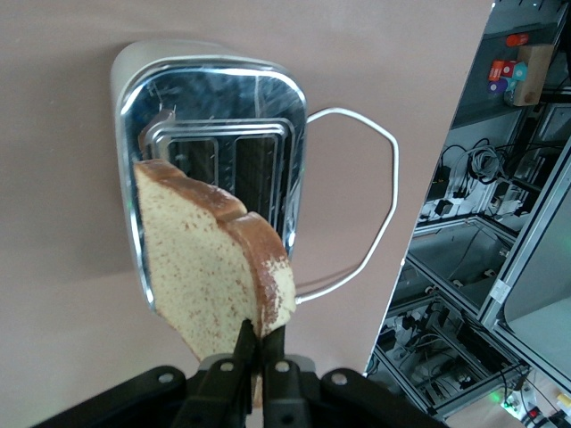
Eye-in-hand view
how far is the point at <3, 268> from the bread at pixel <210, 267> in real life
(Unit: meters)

about 0.396 meters

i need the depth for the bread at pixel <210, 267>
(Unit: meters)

about 0.166 meters

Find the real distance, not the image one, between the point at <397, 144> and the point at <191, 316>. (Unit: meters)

about 0.506 meters

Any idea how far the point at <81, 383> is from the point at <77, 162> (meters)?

about 0.377 meters

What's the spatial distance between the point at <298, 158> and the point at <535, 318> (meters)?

about 1.494 meters

